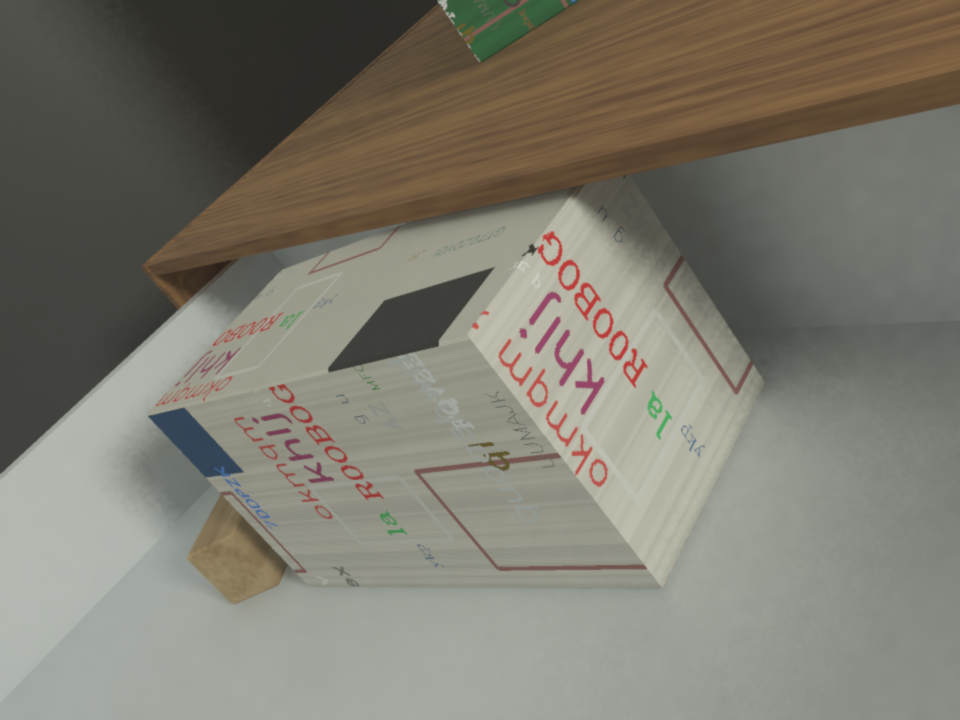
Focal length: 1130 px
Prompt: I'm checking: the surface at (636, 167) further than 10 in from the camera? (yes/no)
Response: no

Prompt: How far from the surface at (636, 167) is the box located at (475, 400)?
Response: 2.1 in

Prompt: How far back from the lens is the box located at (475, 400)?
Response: 8.7 in

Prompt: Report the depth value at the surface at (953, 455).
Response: 8.4 in

